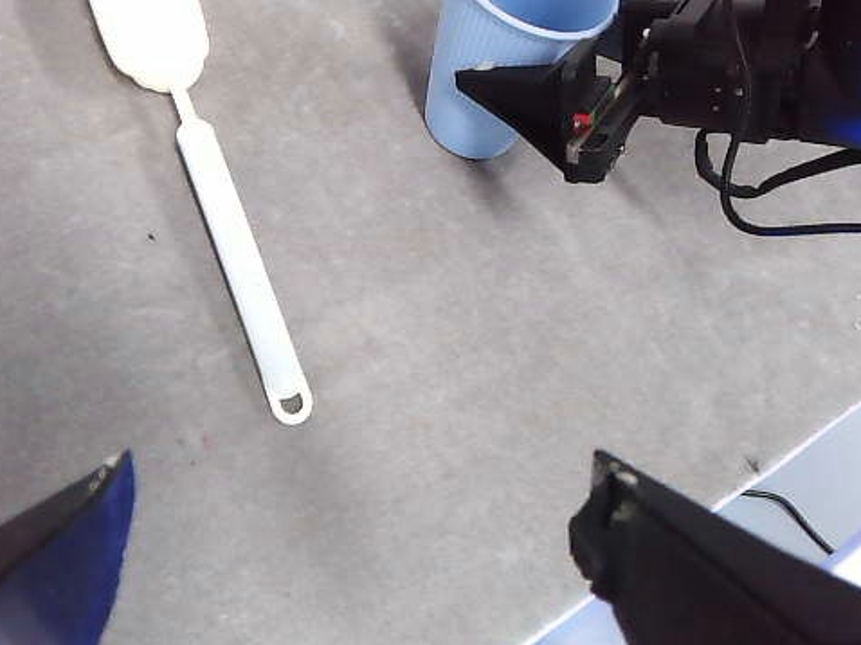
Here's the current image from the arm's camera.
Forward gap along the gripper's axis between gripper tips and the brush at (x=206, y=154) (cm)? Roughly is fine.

30 cm

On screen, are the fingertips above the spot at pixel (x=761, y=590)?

yes

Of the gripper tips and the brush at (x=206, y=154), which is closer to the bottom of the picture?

the gripper tips

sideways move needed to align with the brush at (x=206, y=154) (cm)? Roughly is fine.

left 8 cm

